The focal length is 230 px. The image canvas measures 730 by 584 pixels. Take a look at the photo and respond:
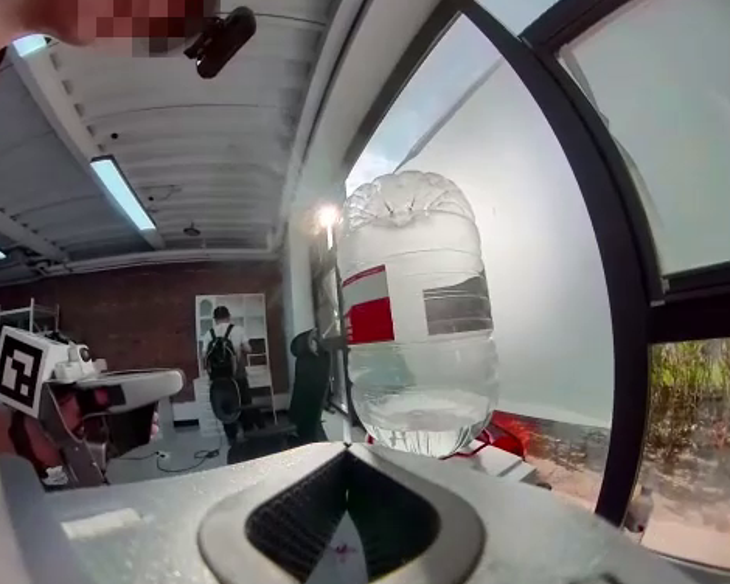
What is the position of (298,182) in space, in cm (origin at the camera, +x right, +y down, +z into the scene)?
(-63.2, -109.0, 222.7)

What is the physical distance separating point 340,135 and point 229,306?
8.812 ft

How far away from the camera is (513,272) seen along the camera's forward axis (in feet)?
2.311

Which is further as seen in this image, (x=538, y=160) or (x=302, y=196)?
(x=302, y=196)

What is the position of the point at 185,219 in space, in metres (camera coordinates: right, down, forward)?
(-2.347, -1.045, 2.673)

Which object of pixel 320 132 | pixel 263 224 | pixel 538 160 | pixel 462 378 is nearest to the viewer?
pixel 462 378

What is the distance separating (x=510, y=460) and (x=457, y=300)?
277 millimetres

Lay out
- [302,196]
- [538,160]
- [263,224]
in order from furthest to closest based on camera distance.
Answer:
[263,224] → [302,196] → [538,160]

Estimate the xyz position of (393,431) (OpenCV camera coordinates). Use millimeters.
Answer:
(42, 191, 289)

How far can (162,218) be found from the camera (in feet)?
8.102

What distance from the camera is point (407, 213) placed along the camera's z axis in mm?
323

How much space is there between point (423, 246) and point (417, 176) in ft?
0.379

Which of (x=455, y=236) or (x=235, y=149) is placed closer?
(x=455, y=236)

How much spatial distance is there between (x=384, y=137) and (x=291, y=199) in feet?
4.804

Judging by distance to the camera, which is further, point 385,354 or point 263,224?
point 263,224

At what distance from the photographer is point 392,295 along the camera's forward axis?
0.308 m

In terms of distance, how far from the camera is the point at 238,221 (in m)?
3.080

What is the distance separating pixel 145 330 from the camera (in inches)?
103.57

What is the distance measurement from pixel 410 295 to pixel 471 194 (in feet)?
2.482

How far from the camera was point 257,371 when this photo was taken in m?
2.955

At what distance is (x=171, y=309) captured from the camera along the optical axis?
2852mm

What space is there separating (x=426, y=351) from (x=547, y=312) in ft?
1.779

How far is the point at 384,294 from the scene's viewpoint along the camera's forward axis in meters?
0.313
